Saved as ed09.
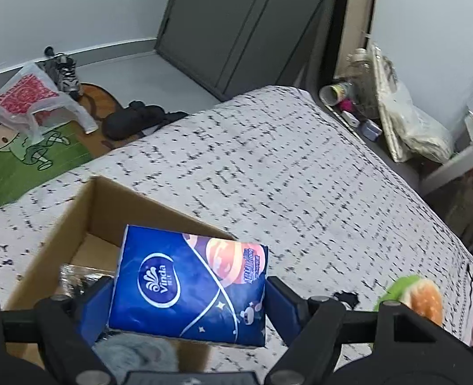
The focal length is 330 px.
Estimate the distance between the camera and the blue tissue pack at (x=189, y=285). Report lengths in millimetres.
~135 mm
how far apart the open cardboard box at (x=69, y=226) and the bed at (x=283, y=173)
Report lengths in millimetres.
~376 mm
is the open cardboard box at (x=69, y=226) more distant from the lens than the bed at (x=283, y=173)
No
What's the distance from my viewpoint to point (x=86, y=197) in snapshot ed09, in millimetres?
~293 mm
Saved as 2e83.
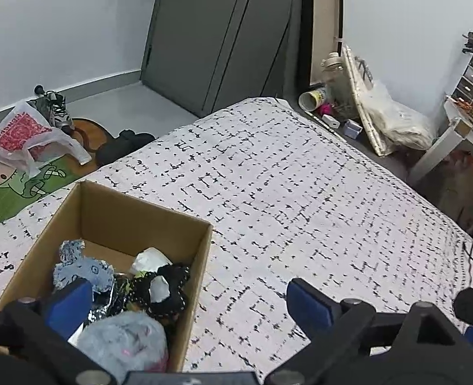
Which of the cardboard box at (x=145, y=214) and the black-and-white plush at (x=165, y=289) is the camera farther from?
The cardboard box
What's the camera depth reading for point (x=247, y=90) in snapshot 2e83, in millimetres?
~1468 mm
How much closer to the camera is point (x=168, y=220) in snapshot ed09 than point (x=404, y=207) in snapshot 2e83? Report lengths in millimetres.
366 mm
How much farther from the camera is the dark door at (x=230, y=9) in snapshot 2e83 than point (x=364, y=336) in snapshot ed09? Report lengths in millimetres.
1239 mm
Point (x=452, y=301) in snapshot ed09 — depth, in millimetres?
~538 mm
